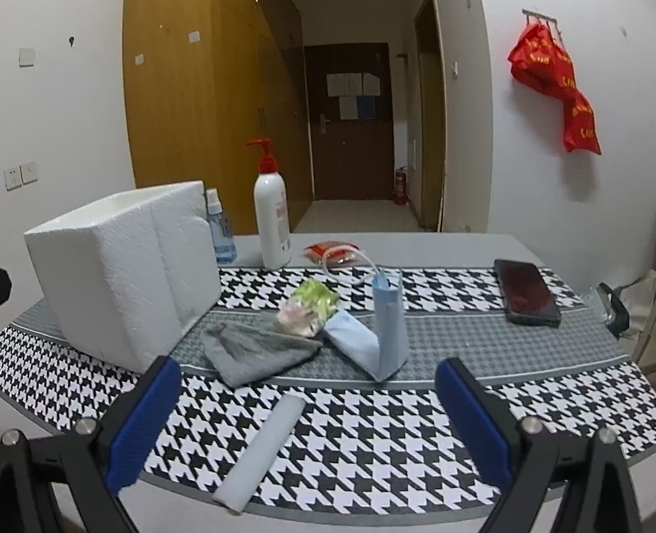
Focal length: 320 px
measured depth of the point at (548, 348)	0.273 m
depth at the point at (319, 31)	3.106 m
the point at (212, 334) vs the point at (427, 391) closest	the point at (427, 391)
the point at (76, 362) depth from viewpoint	0.275 m
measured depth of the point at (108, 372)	0.267 m
